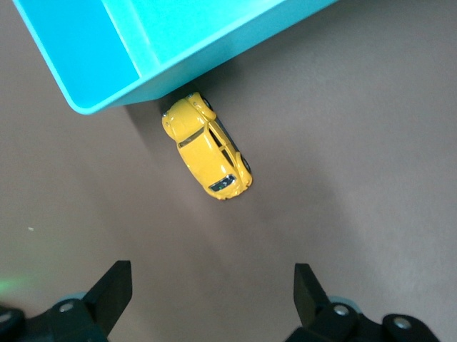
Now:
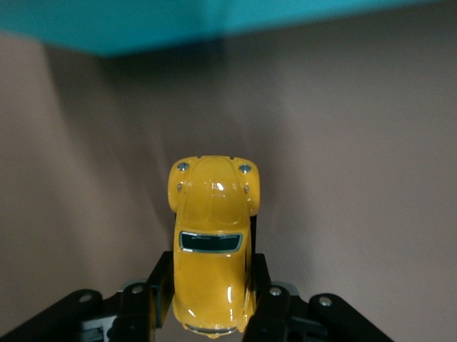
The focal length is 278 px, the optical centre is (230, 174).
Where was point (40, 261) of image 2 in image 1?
[152, 234]
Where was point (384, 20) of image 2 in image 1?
[316, 22]
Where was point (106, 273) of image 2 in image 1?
[193, 232]
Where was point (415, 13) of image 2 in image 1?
[334, 12]
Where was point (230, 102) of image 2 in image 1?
[237, 102]
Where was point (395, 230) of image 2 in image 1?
[371, 153]
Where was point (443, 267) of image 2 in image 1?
[415, 169]
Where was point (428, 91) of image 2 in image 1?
[361, 55]
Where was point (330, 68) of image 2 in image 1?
[292, 62]
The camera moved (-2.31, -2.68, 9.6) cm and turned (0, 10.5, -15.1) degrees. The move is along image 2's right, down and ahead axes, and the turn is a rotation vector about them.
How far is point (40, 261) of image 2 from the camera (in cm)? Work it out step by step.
Match in image 1: (152, 234)
Lens distortion: small
Corrected for the turn = (152, 234) rotated by (0, -10.5, 15.1) degrees = (79, 207)
Disparity in y = 207 - 261 = -54 px
Pixels from centre = 207 - 174 = 33 px
Depth = (focal length * move down - pixels from centre * move ahead) / disparity = (278 * (-2.68) - 33 * 9.6) / (-54) = (-745.04 - 316.8) / (-54) = -1061.84 / (-54) = 19.7 cm
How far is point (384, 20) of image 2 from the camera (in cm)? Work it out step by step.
Match in image 1: (316, 22)
Lens distortion: small
Corrected for the turn = (316, 22) rotated by (0, -10.5, 15.1) degrees = (297, 49)
Disparity in x = 297 - 384 = -87 px
Pixels from centre = 297 - 230 = 67 px
Depth = (focal length * move right - pixels from centre * move ahead) / disparity = (278 * (-2.31) - 67 * 9.6) / (-87) = (-642.18 - 643.2) / (-87) = -1285.38 / (-87) = 14.8 cm
